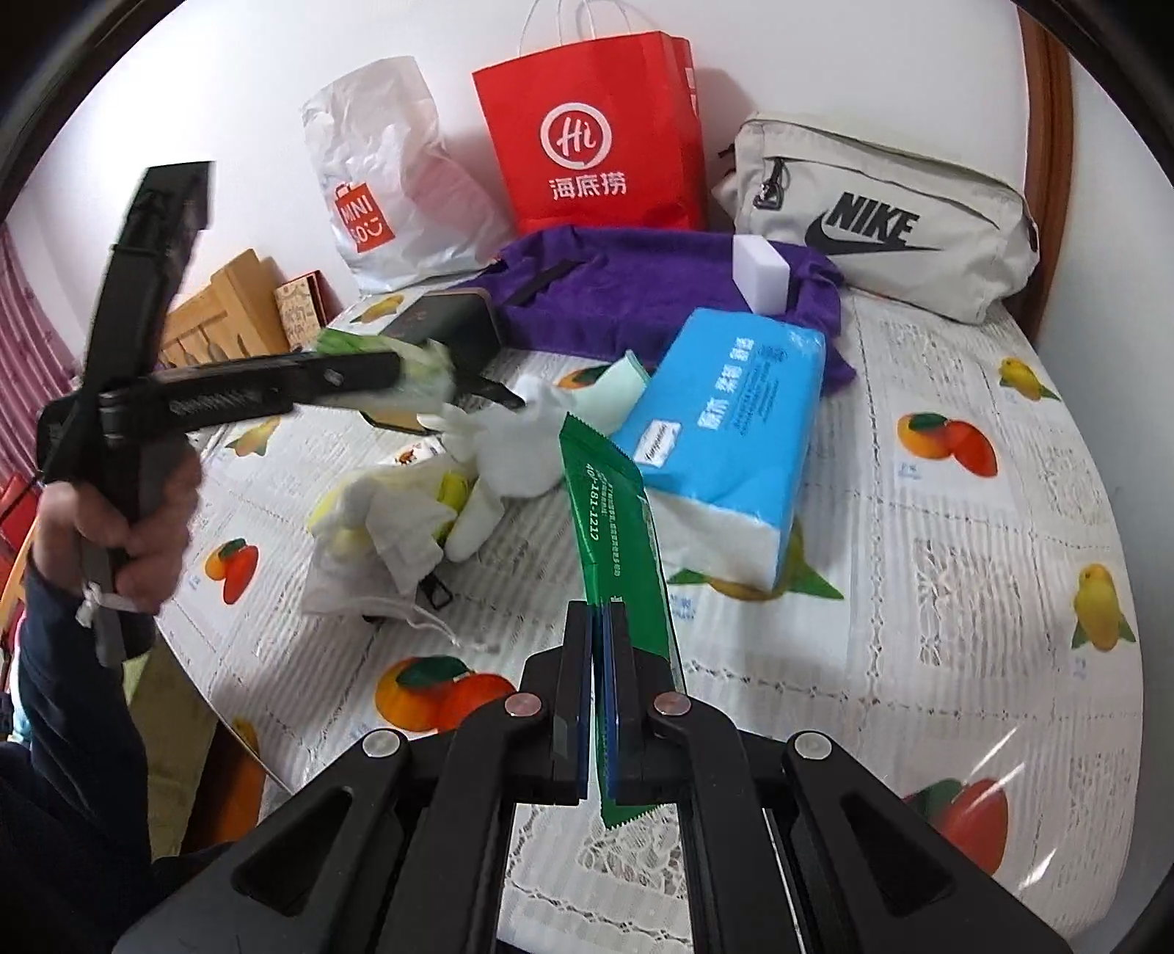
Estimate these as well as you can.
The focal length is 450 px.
- Euclidean distance the red paper bag near (x=593, y=124) to the white foam block near (x=760, y=269): 0.260 m
- camera range to the red paper bag near (x=593, y=124): 0.364 m
- required jaw opening for the blue packet: 0.085 m
